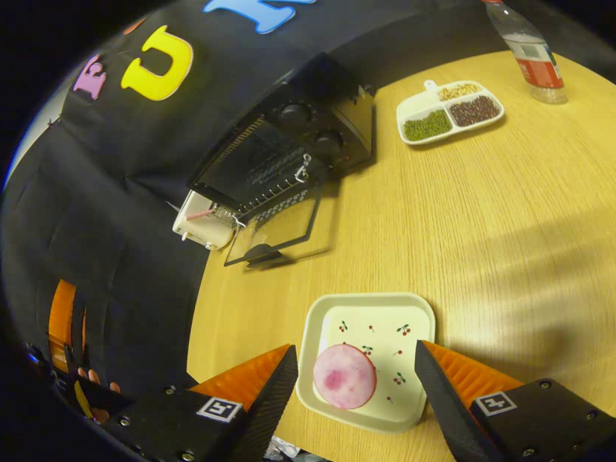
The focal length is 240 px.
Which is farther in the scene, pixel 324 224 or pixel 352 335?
pixel 324 224

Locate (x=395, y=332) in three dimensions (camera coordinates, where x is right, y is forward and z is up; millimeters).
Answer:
(75, 183, -102)

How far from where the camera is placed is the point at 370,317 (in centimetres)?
21.1

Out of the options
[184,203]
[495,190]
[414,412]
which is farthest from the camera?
[184,203]

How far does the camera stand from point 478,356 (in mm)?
121

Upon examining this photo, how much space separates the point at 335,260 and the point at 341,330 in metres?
0.11

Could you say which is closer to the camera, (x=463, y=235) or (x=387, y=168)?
(x=463, y=235)

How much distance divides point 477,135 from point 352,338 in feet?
1.01

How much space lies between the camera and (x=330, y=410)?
17.2 cm

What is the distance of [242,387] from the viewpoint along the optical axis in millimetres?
86

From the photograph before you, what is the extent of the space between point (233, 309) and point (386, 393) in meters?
0.39

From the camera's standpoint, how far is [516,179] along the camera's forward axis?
16.1 cm

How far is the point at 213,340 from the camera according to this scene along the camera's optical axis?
489 millimetres

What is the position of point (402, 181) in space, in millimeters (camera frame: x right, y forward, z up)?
(115, 276, 73)

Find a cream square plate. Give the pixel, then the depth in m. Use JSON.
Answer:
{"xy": [387, 415], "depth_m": 0.139}

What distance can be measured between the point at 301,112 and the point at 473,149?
8.25 inches

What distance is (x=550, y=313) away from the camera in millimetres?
94

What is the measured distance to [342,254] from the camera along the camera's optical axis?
0.973 ft
